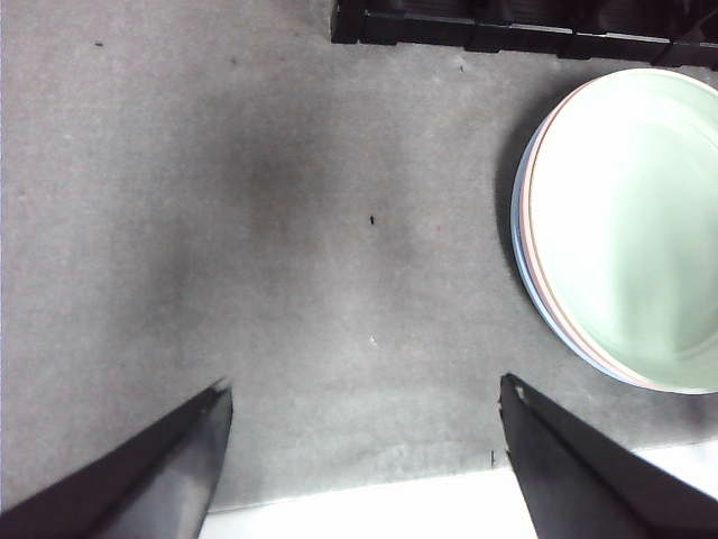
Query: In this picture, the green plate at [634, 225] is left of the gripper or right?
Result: Confirmed: right.
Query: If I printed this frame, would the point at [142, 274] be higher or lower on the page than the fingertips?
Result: The point at [142, 274] is higher in the frame.
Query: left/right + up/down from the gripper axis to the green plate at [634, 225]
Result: Shift 0.177 m right and 0.021 m down.
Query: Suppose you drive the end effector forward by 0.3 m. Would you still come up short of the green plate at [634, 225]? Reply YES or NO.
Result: NO.
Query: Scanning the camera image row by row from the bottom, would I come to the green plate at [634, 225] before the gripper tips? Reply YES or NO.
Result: NO.
